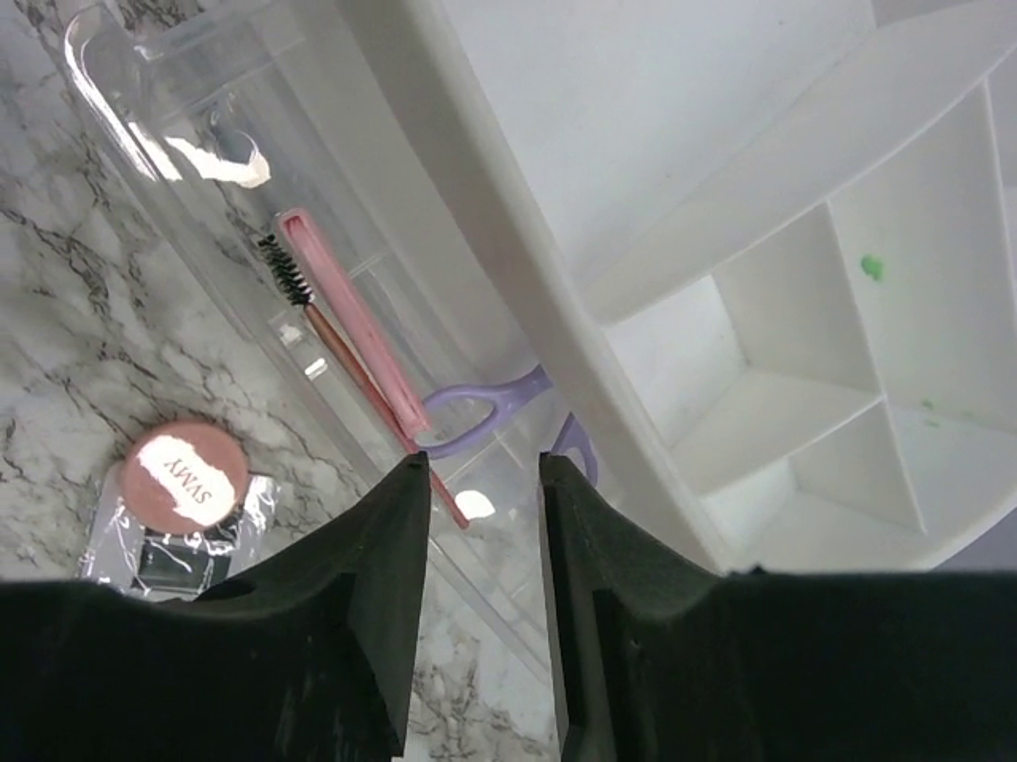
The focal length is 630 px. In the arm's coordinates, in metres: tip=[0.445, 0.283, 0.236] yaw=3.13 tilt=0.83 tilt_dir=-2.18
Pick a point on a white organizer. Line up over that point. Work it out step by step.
White organizer: at (782, 350)
Spot straight below the gripper: (393, 411)
Error right in the image ≈ 0.098 m
Error up in the image ≈ 0.020 m
Image right, in the arm's axes = (cos(yaw), sin(yaw)) = (cos(3.13), sin(3.13)) = (-1.000, 0.012)
Image up, in the arm's axes = (-sin(yaw), cos(yaw)) = (-0.012, -1.000)
Move = error right × image right + error up × image up = 0.098 × (-1.000, 0.012) + 0.020 × (-0.012, -1.000) = (-0.098, -0.019) m
New position = tip + move = (0.445, 0.283) + (-0.098, -0.019) = (0.347, 0.264) m
Distance to move = √((-0.098)² + (-0.019)²) = 0.100 m
Lined up to begin with (within 0.02 m)? 0.100 ≥ 0.02, so no
